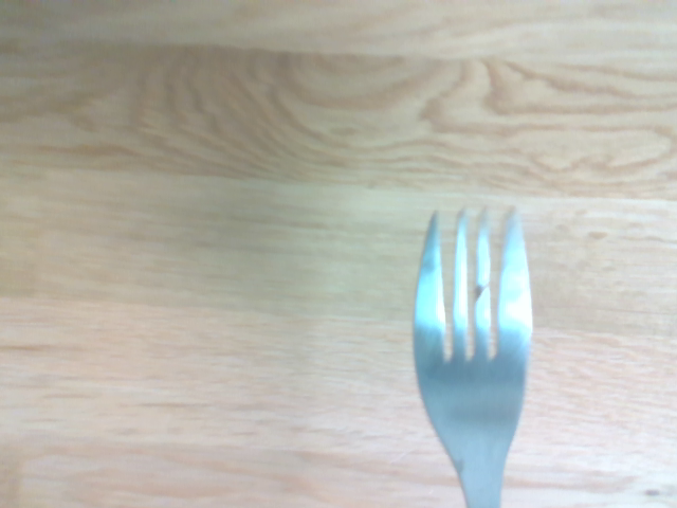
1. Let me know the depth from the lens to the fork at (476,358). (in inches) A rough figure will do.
around 10 in
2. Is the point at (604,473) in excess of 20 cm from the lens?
yes
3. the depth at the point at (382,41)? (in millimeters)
around 257 mm
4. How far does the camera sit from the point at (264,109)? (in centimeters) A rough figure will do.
around 26 cm
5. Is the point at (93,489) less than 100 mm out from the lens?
no
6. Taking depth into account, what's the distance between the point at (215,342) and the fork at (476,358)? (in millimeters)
around 102 mm
